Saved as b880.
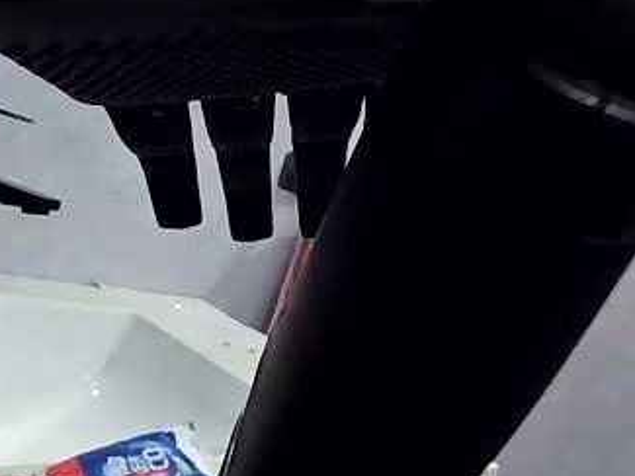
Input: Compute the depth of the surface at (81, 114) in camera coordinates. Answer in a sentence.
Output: From the viewpoint of this photo, the surface at (81, 114) is 67.3cm away.
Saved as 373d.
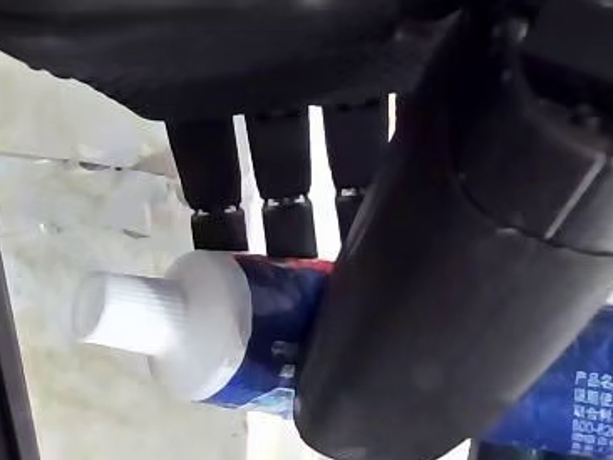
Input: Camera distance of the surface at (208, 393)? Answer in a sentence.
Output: The estimated depth of the surface at (208, 393) from the camera is 9.7cm.
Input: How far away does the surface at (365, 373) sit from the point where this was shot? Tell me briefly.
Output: Measured from the camera, the surface at (365, 373) is 6.8cm away.
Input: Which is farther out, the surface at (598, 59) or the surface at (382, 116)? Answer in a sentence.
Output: Of the surface at (598, 59) and the surface at (382, 116), the one farther from the camera is the surface at (382, 116).
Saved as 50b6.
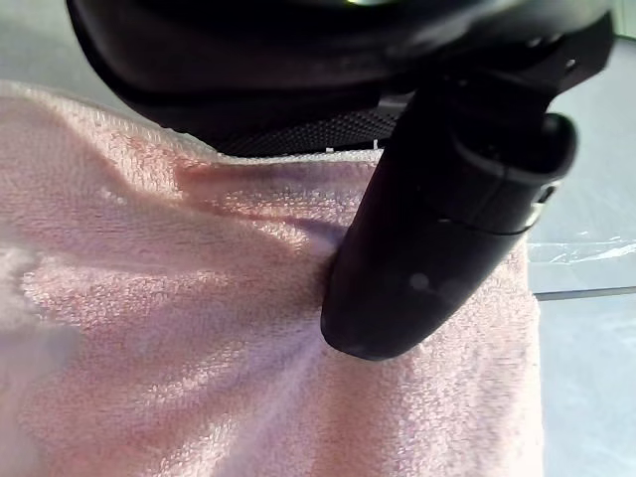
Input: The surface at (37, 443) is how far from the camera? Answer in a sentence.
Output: The picture puts the surface at (37, 443) at a depth of 8.7cm.
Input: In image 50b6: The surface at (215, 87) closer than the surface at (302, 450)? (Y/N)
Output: Y
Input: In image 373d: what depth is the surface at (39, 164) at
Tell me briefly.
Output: The surface at (39, 164) sits 26.5cm from the camera.
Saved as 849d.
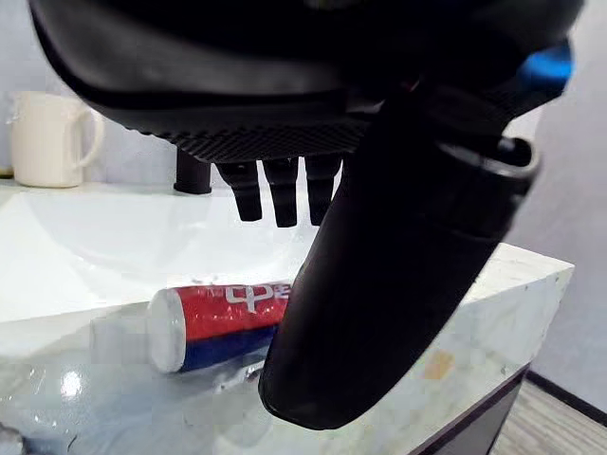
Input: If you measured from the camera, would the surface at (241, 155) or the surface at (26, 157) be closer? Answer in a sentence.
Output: Between the surface at (241, 155) and the surface at (26, 157), the one that comes first in depth is the surface at (241, 155).
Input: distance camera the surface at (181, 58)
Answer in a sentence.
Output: The distance from the camera to the surface at (181, 58) is 4.5cm.
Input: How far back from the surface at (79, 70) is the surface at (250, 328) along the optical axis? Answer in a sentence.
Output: The additional distance from the camera to the surface at (250, 328), beyond the surface at (79, 70), is 10.3cm.
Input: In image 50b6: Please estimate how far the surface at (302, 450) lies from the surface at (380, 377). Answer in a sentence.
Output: The direct distance between the surface at (302, 450) and the surface at (380, 377) works out to 3.1cm.
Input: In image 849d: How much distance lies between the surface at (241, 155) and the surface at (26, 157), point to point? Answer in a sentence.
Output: The segment joining the surface at (241, 155) and the surface at (26, 157) has a length of 49.0cm.
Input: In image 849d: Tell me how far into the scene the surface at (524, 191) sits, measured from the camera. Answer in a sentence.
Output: The z-distance from the camera to the surface at (524, 191) is 4.6cm.
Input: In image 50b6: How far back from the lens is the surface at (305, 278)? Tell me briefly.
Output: The surface at (305, 278) is at a depth of 8.8cm.
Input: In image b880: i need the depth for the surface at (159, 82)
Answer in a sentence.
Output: The camera sees the surface at (159, 82) at a depth of 7.4cm.
